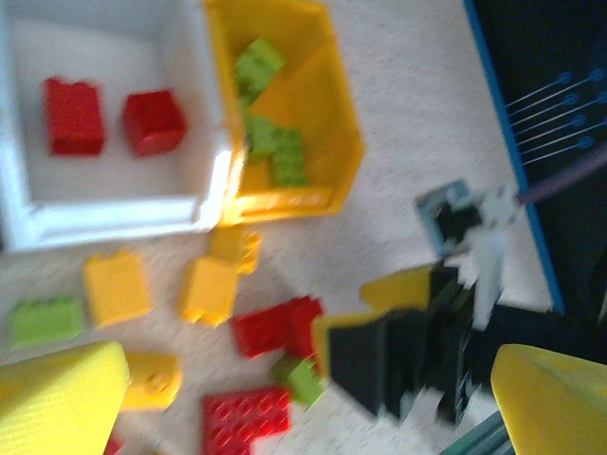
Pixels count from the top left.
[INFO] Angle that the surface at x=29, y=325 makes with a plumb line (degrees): 89°
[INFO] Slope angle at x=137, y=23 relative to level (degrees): 89°
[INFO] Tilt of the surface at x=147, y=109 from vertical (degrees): 86°
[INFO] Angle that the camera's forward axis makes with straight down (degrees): 36°
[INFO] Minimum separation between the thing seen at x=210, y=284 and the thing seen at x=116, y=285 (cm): 2 centimetres
